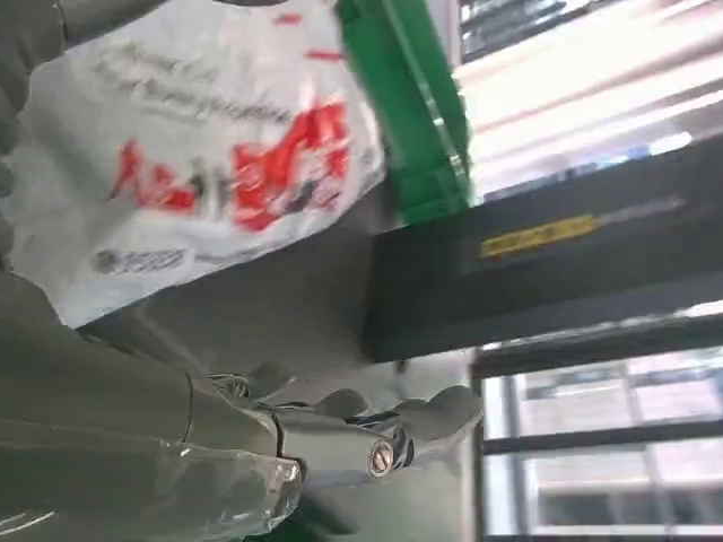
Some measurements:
how far away is the spot at 311,370 from the spot at 401,339
(Unit: mm) Number only. -> 98
how far away is the spot at 482,293 from the spot at 369,254
(Unit: mm) Number only. -> 137
how far away is the spot at 437,180 from the spot at 486,267
(Unit: mm) Number only. -> 244
What's the distance to the spot at 401,339 from the camera position (mm)? Number only. -> 432
Please report the distance between the lens and the spot at 437,180. (Unit: mm) Number only. -> 647
